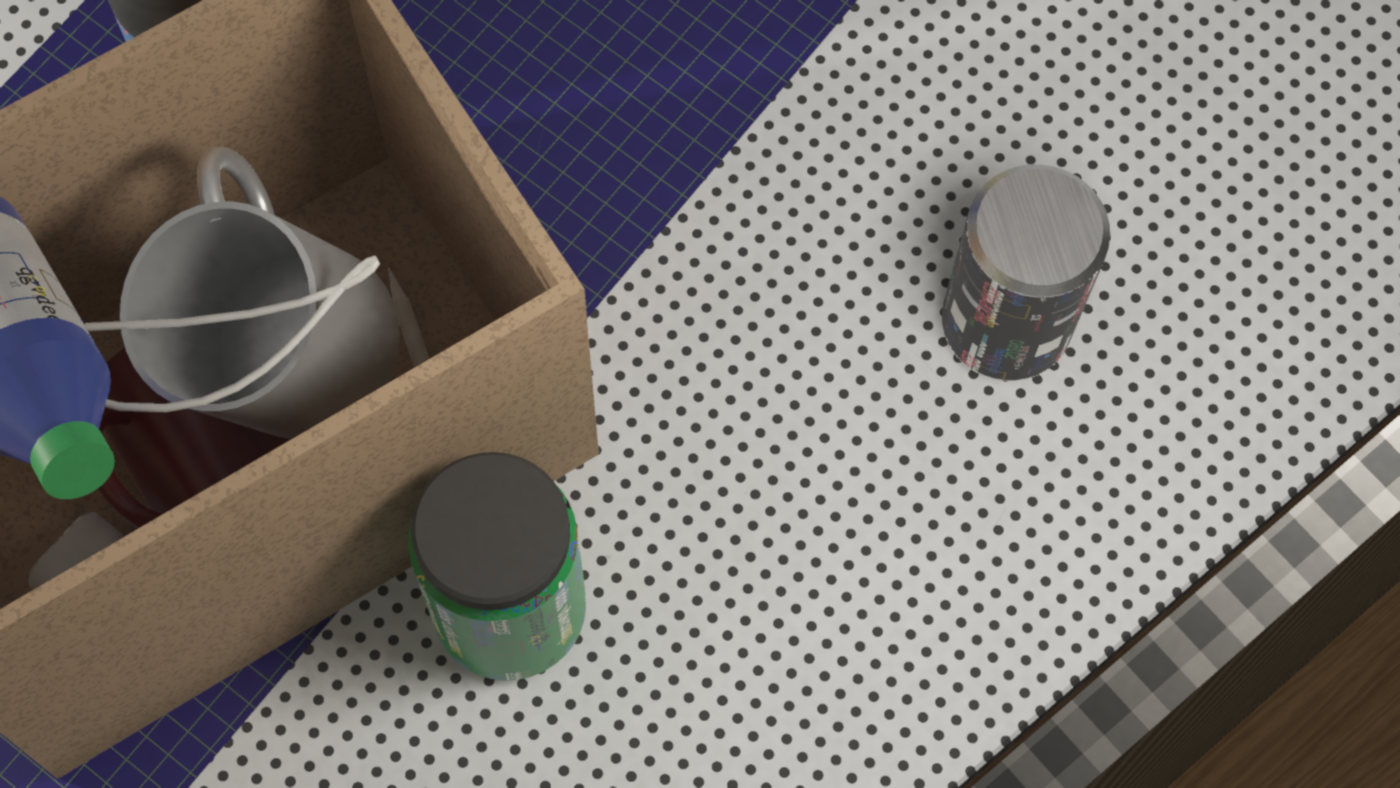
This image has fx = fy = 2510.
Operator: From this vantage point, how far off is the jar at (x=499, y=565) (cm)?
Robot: 107.3
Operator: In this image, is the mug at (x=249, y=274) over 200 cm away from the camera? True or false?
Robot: false
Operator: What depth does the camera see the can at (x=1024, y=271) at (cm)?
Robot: 114.1
